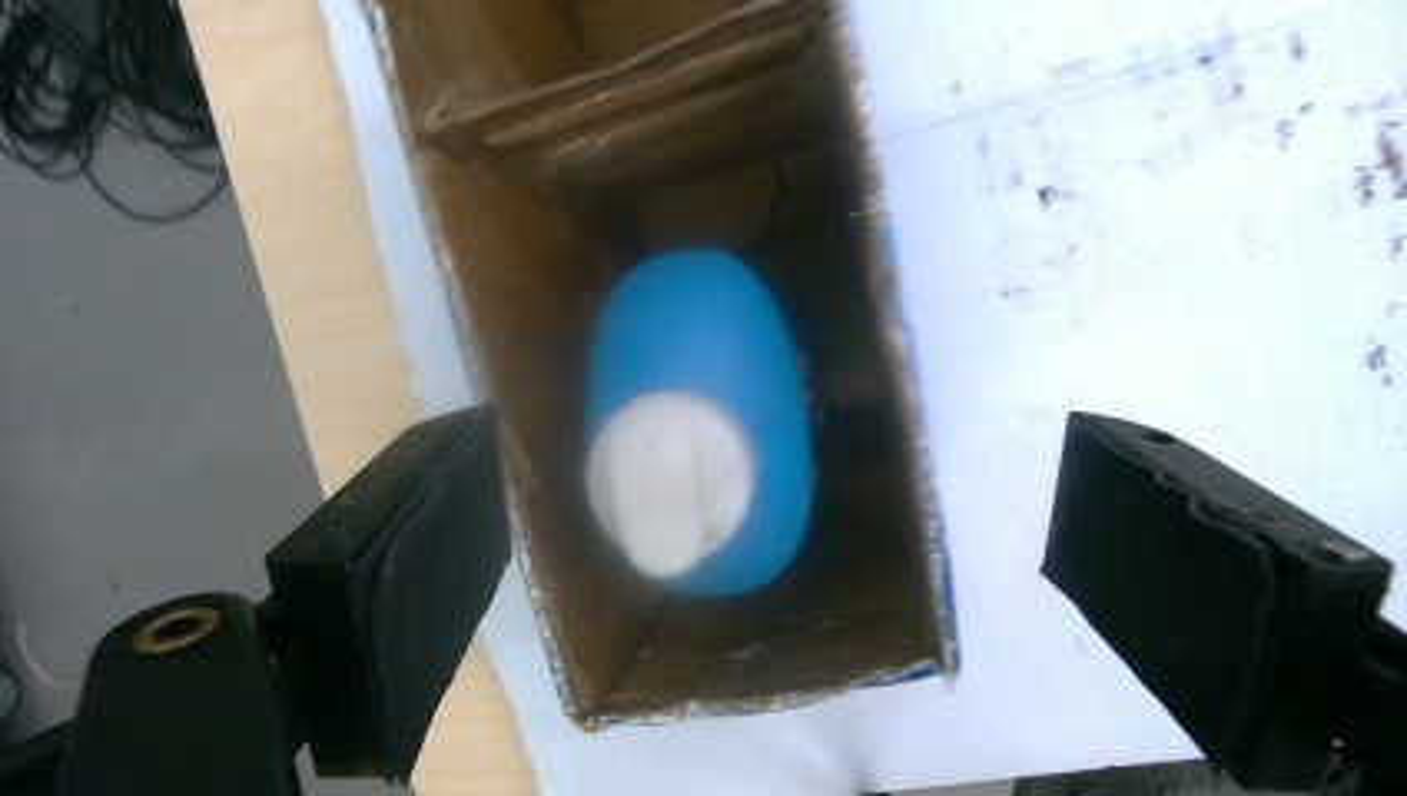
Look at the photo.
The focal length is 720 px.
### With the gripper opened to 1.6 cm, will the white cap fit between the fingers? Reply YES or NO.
NO

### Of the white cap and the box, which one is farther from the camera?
The box

